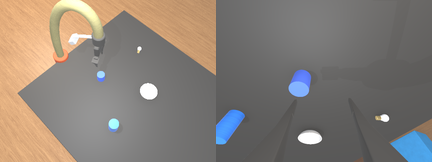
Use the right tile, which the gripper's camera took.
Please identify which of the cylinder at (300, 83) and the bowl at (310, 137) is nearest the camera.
cylinder
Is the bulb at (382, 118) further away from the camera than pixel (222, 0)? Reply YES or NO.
YES.
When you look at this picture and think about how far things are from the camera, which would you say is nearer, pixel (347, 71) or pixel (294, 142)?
pixel (347, 71)
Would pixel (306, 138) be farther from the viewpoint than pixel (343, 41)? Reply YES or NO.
YES.
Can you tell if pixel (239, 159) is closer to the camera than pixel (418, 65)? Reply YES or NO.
NO.
